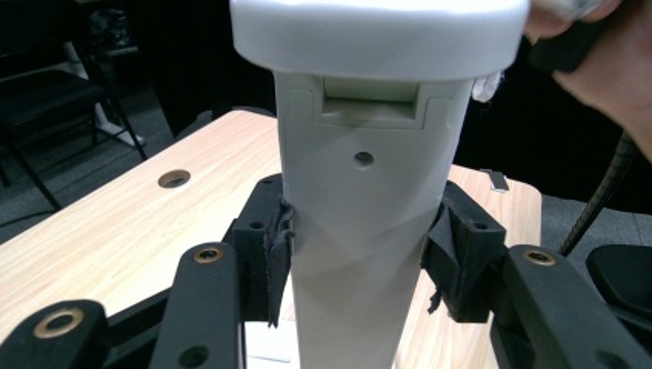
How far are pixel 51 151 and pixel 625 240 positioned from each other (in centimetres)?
261.2

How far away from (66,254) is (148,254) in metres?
0.100

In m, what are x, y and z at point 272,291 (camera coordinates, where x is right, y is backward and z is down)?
(-0.012, -0.077, 0.025)

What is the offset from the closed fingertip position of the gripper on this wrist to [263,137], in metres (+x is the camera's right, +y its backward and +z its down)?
(-0.126, -0.511, -0.096)

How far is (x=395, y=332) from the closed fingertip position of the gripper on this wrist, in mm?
49

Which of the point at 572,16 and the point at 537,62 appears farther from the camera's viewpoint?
the point at 537,62

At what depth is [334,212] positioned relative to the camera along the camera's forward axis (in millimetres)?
83

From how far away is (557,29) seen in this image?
0.159 meters

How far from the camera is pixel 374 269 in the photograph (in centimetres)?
9.3

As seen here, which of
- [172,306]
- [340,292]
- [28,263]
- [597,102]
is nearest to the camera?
[172,306]

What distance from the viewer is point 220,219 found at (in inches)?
17.80

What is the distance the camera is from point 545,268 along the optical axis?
6.6cm

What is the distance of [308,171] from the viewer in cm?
7.8

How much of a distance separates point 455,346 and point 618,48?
0.887 feet

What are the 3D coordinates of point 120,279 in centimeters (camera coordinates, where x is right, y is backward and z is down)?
(-23.3, -37.6, 10.7)

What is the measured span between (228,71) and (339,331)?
1604 mm

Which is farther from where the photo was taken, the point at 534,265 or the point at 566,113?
the point at 566,113

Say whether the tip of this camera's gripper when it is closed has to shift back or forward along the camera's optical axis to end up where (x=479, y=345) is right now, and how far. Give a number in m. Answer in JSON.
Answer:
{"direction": "forward", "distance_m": 0.203}

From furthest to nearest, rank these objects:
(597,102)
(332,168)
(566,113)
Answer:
(566,113)
(597,102)
(332,168)

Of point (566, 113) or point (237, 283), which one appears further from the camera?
point (566, 113)

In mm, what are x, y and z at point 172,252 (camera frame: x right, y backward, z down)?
(-187, -406, 83)

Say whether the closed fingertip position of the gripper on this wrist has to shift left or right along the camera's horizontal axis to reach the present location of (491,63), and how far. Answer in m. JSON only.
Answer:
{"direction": "right", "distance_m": 0.018}

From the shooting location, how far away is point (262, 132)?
639 mm

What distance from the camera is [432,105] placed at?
0.065 meters

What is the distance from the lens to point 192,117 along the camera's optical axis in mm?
1651

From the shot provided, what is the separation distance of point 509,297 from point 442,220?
2.4 centimetres

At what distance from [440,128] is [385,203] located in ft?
0.073
